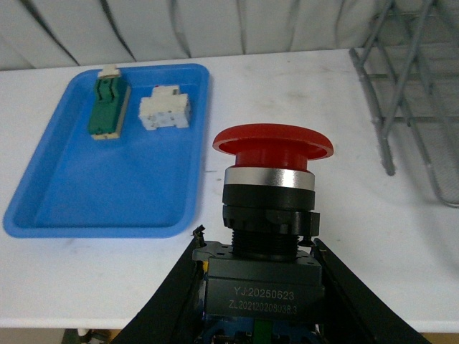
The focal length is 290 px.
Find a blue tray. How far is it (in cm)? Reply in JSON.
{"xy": [126, 186], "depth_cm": 42.9}
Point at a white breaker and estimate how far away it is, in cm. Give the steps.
Pixel: (166, 109)
Endpoints: (140, 109), (189, 105)
Size in the image = sqrt((189 - 140)^2 + (109 - 105)^2) = 49 px
Actual size: about 8.3 cm
Distance from the camera = focal length * actual size / size in the image = 290 * 8.3 / 49 = 49.1 cm
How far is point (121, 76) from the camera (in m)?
0.532
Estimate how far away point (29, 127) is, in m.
0.510
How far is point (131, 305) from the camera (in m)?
0.338
